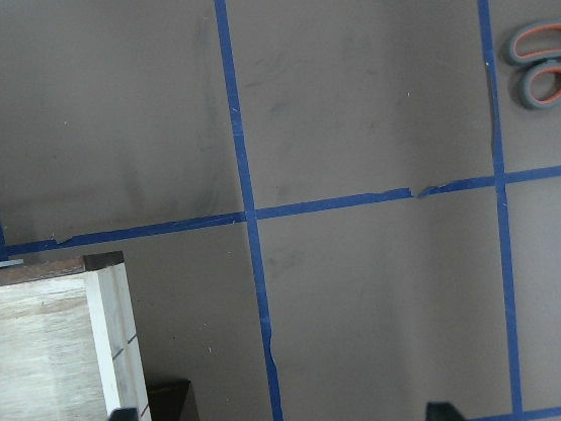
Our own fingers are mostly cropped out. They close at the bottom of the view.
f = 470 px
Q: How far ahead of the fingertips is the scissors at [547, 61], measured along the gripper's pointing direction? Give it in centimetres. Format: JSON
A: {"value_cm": 28.8}
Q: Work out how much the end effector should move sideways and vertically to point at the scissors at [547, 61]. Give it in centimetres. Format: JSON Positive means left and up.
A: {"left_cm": -26.0, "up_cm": 19.6}
